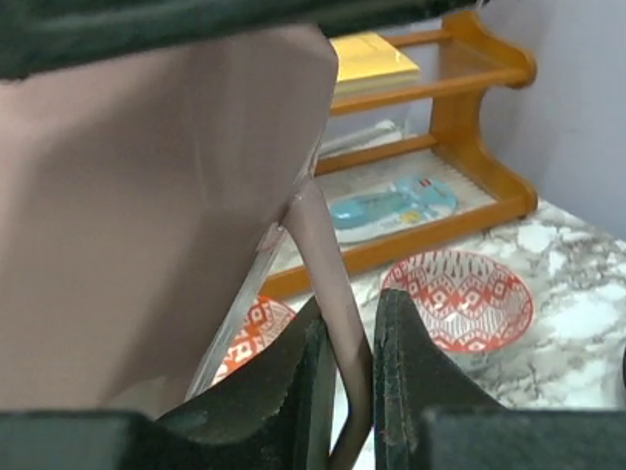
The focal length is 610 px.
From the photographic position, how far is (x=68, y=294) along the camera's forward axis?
0.319 feet

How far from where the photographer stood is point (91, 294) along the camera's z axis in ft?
0.322

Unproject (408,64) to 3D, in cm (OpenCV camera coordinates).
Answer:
(9.2, -16.4, 57.2)

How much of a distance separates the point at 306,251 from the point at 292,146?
20 mm

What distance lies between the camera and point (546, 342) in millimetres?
502

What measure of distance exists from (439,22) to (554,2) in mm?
156

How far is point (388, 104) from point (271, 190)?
443 millimetres

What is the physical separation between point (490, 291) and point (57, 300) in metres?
0.450

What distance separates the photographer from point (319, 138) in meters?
0.110

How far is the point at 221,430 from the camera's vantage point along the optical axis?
2.74 inches

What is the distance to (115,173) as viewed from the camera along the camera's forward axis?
0.092 metres

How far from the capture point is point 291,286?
53.8 cm

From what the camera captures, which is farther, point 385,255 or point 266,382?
point 385,255

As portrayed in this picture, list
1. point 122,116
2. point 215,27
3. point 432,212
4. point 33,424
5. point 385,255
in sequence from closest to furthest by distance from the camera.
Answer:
point 33,424
point 215,27
point 122,116
point 385,255
point 432,212

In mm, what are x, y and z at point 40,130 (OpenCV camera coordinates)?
(-36, -14, 86)

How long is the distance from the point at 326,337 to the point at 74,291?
0.147 ft

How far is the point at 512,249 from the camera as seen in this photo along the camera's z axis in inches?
23.95

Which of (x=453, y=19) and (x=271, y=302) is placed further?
(x=453, y=19)

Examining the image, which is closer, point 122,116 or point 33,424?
point 33,424

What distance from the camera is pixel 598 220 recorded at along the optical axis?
0.685m

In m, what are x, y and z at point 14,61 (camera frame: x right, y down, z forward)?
(-0.029, -0.017, 0.063)

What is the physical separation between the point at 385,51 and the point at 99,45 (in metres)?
0.560

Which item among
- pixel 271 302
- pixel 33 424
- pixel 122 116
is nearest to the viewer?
pixel 33 424
